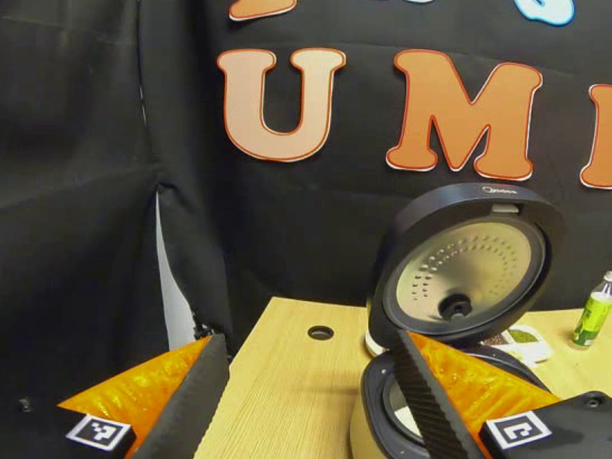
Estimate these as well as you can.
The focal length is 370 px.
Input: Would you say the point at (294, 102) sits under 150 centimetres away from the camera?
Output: yes
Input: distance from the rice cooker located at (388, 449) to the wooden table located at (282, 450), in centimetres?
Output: Close to 21.1 centimetres.
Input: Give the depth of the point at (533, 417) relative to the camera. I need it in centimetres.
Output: 6.9 centimetres from the camera.
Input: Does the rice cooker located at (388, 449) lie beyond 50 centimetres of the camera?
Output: no
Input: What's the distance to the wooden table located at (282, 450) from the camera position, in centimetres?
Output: Roughly 42.1 centimetres.
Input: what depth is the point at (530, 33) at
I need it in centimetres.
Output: Estimated at 62.4 centimetres.
